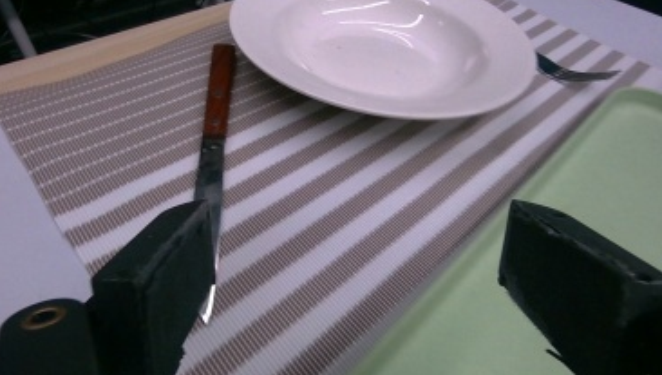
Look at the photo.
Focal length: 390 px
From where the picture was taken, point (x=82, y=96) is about 243 mm away.
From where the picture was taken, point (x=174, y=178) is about 208 mm away.
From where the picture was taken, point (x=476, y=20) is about 304 mm away.
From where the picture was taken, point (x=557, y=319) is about 79 mm away.
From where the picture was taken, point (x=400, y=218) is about 207 mm away.
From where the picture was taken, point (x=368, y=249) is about 192 mm away.
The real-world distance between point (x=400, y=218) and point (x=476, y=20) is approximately 189 mm.
